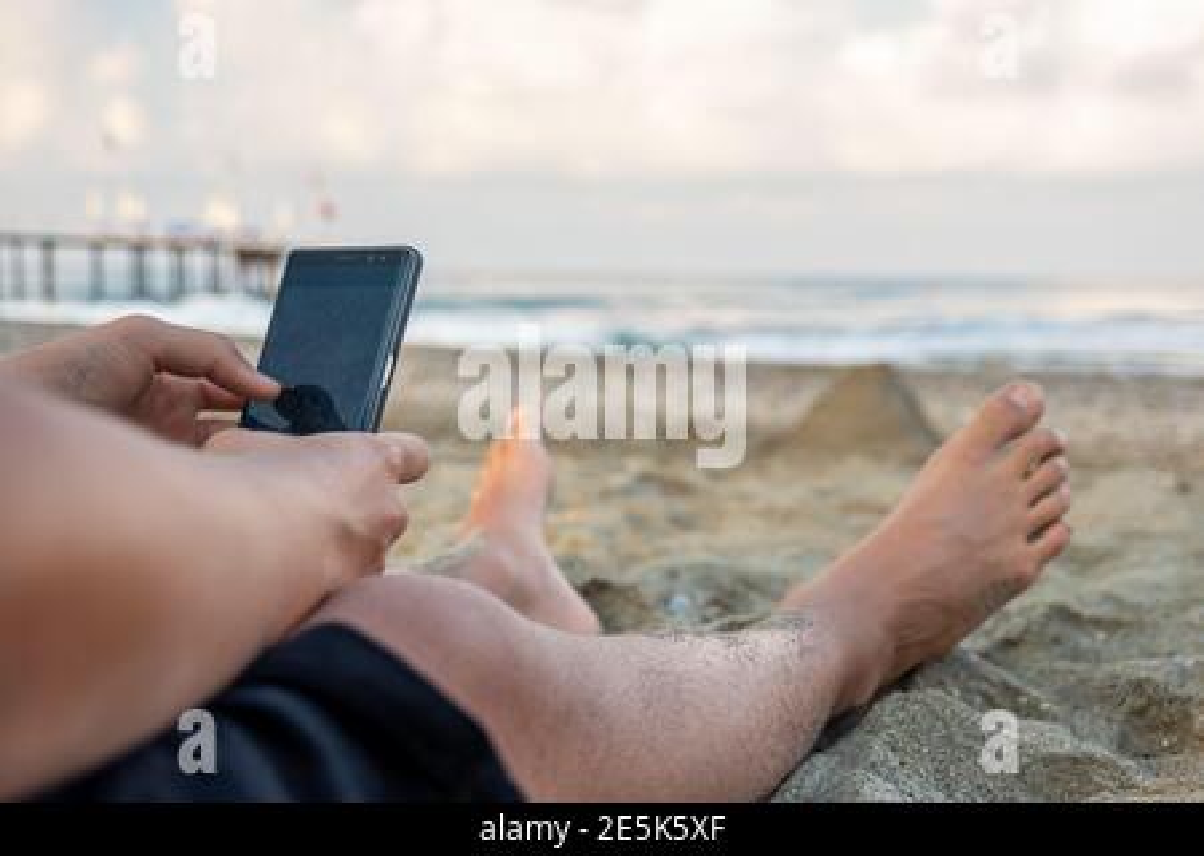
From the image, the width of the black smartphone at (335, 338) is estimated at 3.4 inches.
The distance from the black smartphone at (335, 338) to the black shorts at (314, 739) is 15.6 inches.
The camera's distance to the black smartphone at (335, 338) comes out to 53.0 inches.
